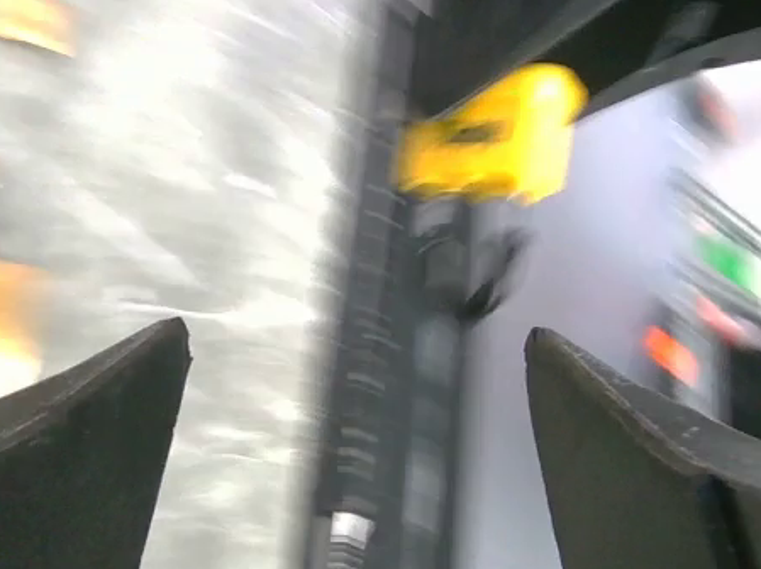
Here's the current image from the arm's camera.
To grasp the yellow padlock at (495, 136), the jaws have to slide right.
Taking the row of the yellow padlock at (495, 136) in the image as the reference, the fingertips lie below it.
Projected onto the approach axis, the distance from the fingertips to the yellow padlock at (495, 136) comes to 7.5 cm.
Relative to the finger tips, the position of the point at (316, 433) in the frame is lower.
